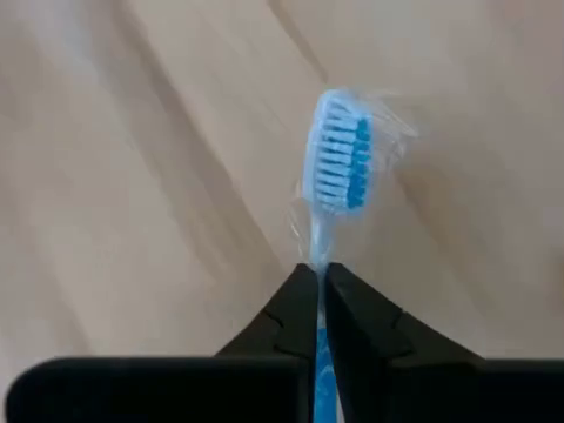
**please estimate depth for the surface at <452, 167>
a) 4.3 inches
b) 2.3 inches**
a

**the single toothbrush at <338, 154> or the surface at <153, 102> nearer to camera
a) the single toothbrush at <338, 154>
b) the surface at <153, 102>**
a

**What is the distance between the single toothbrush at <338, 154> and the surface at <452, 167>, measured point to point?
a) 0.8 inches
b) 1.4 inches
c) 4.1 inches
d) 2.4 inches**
b

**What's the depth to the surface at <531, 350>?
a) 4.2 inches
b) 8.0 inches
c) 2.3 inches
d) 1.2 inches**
a

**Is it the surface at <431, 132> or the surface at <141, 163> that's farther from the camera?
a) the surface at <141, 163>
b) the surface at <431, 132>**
a

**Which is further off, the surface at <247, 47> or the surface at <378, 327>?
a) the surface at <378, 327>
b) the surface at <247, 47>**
b

